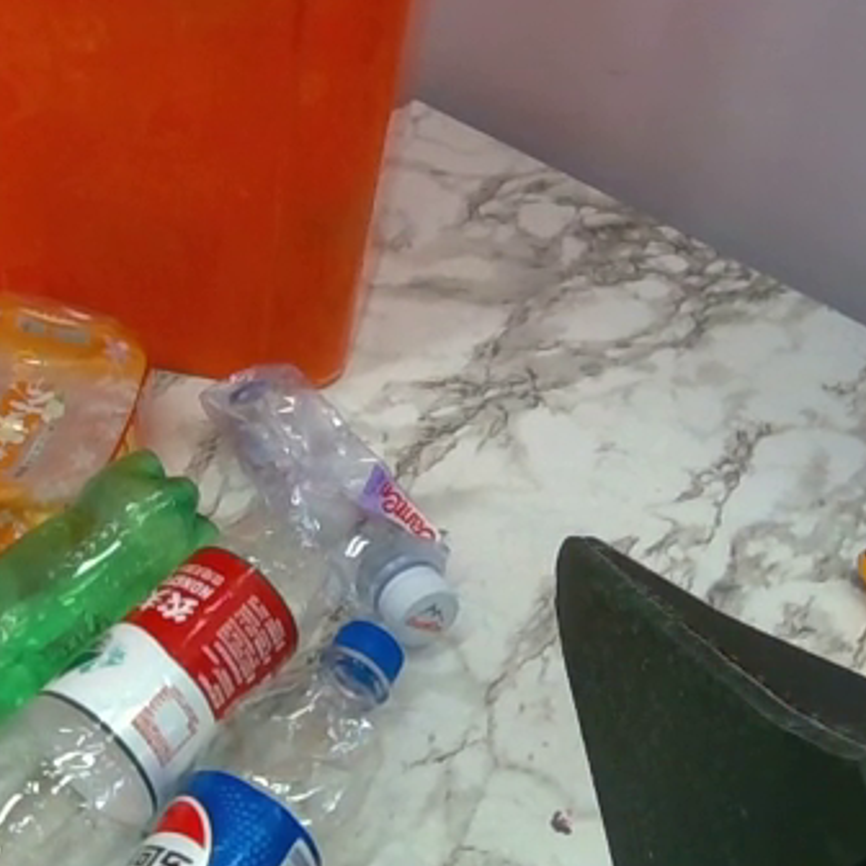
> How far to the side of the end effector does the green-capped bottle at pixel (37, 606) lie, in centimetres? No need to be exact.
left by 10
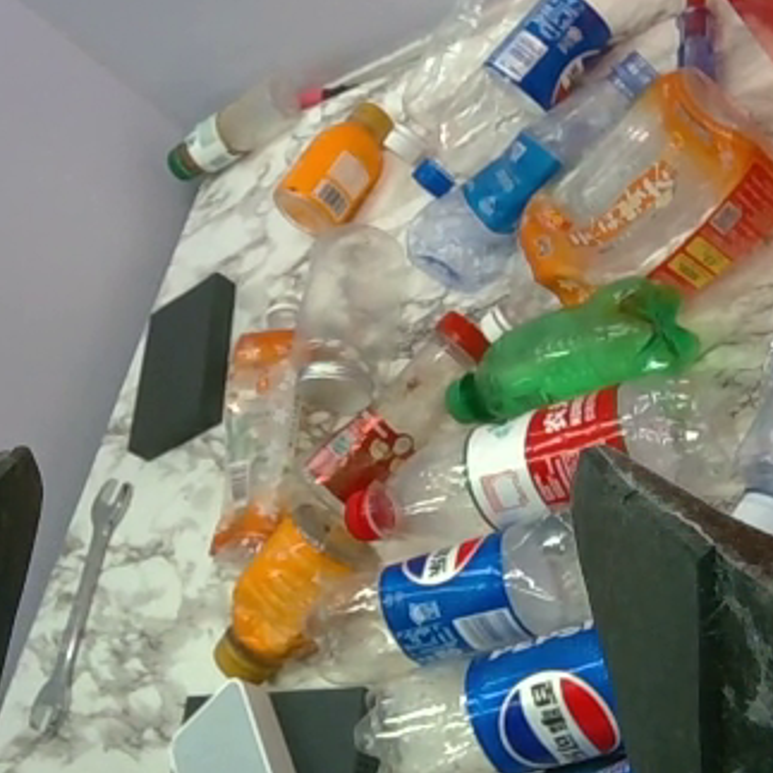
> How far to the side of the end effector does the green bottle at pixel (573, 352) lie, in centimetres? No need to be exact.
right by 13
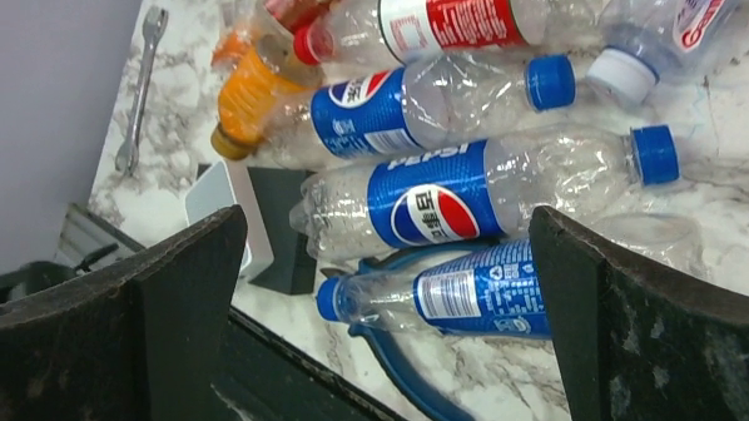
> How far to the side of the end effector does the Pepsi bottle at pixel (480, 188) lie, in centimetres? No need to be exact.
right by 5
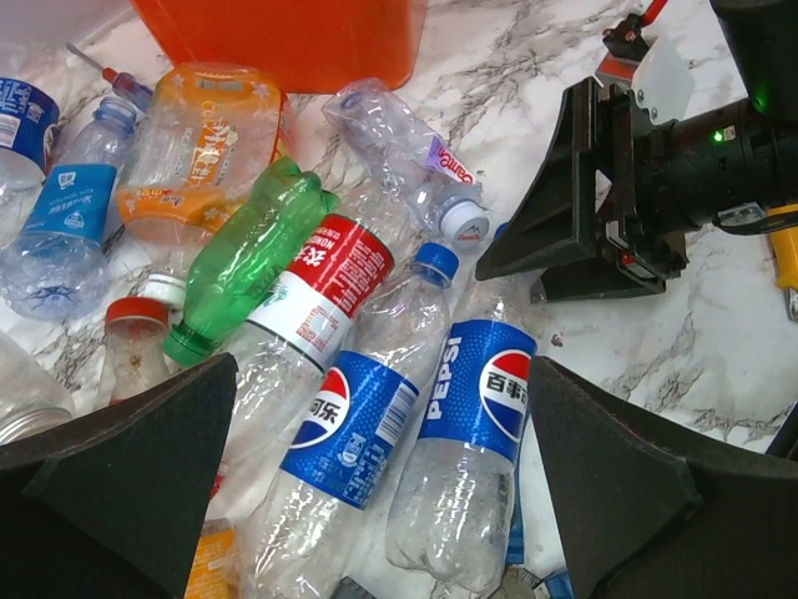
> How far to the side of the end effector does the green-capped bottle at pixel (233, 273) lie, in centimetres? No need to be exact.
left by 11
